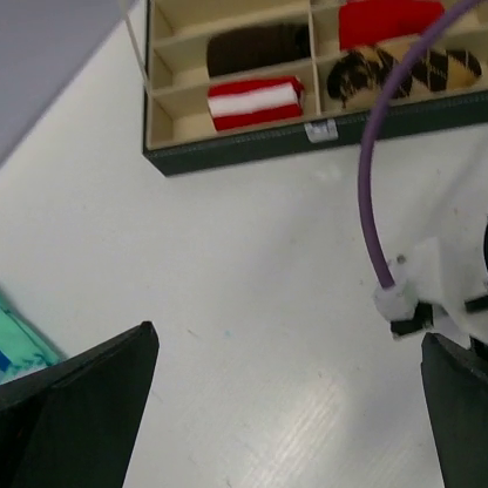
Input: What is the maximum extent of the brown sock near (244, 49)? No need to be exact.
Output: 99 millimetres.
